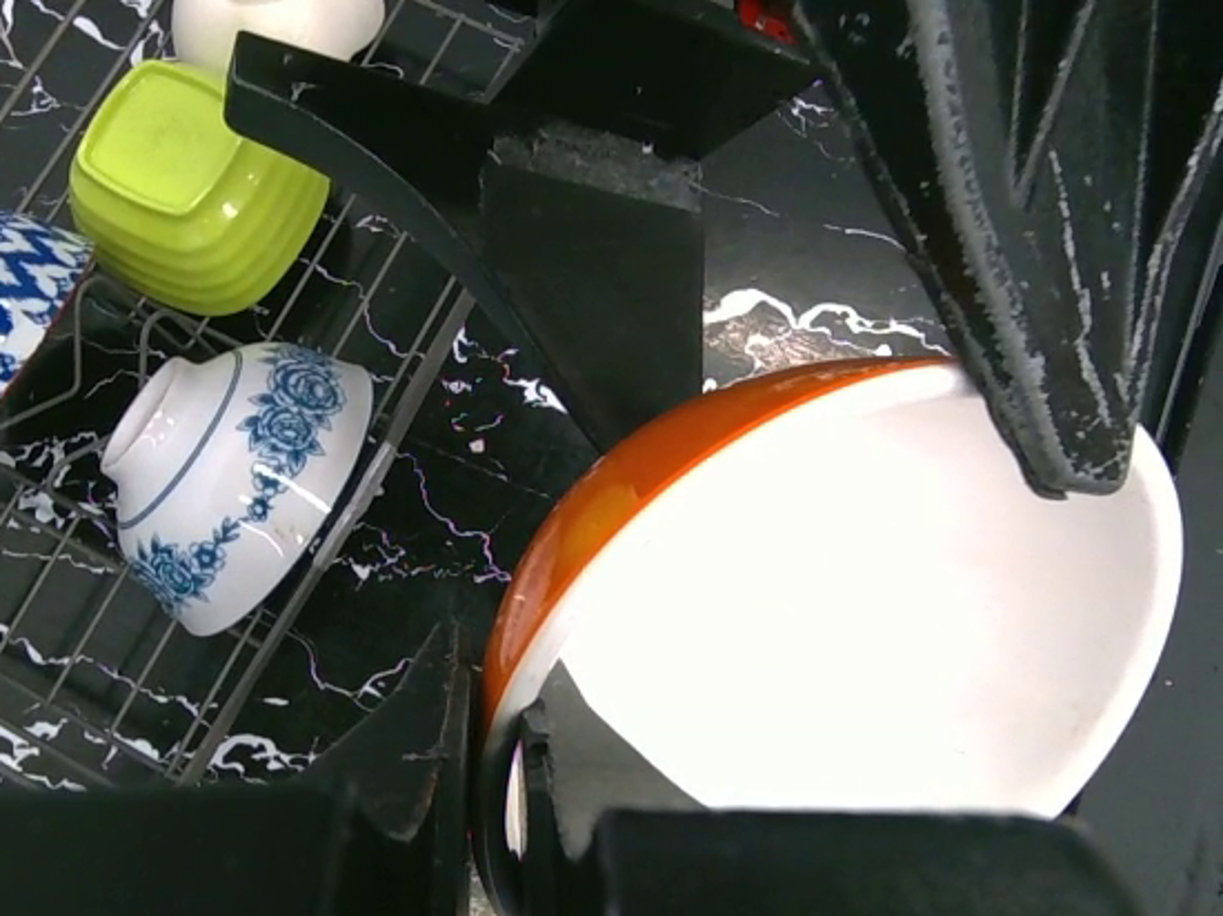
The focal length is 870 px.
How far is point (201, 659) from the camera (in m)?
0.378
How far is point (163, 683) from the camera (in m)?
0.376
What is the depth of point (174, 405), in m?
0.285
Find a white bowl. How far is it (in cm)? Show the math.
Location: (232, 456)
Endpoints: (142, 583), (308, 351)
Size in pixels = √((308 - 142)² + (583 - 351)²) = 285 px
Physical size ≈ 9.8 cm
Depth = focal length · physical size / size in pixels = 870 · 9.8 / 285 = 29.9 cm
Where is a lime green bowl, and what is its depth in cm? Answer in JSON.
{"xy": [196, 216], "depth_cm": 34.3}
